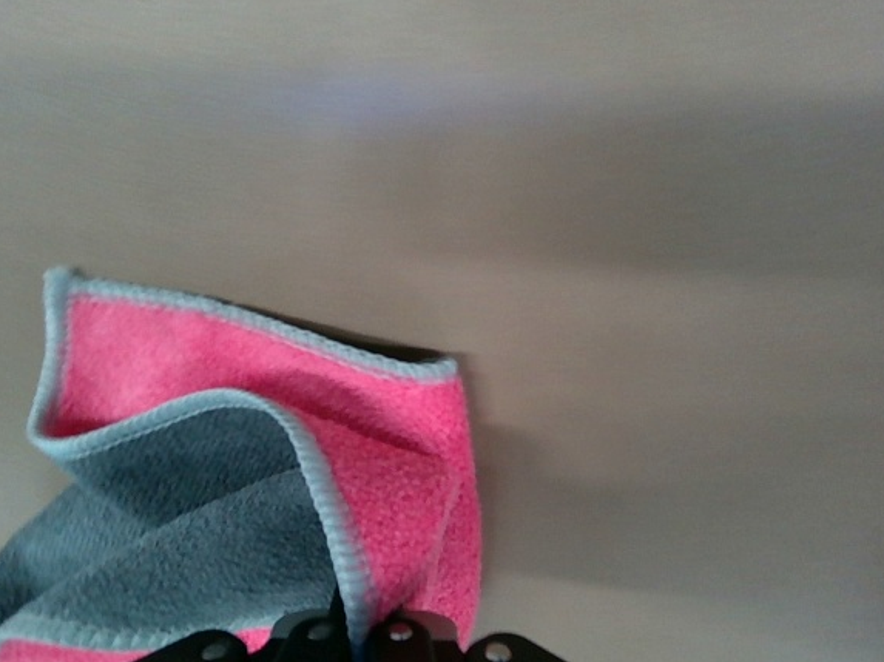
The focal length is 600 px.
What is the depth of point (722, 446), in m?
0.153
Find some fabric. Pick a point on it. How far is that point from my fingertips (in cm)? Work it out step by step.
Where the fingertips would meet: at (378, 587), depth ≈ 16.4 cm
Fabric: at (261, 463), depth ≈ 17.2 cm
Ahead = object depth − fingertip depth = 17.2 − 16.4 = 0.8 cm
Right of the fingertips ≈ -3.4 cm
Down from the fingertips ≈ -3.3 cm
Distance = √(ahead² + right² + down²) = √(0.8² + (-3.4)² + (-3.3)²) = 4.8 cm
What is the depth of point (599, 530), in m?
0.173
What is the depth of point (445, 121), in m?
0.129
